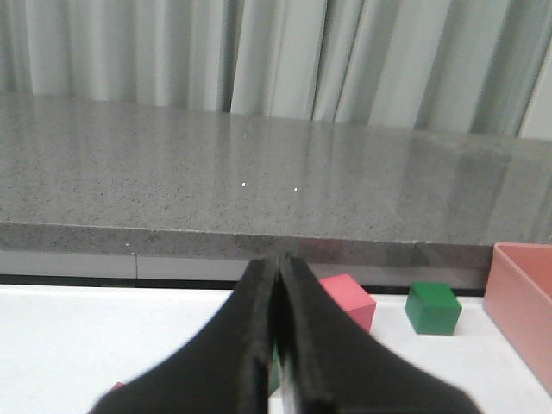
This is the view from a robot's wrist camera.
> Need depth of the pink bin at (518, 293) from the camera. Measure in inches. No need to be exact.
21 inches.
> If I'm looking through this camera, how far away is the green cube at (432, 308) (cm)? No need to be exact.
53 centimetres.
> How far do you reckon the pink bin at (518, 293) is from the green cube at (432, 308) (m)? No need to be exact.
0.11 metres.
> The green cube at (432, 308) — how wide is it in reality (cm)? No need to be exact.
7 centimetres.
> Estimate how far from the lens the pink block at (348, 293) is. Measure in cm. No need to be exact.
52 centimetres.
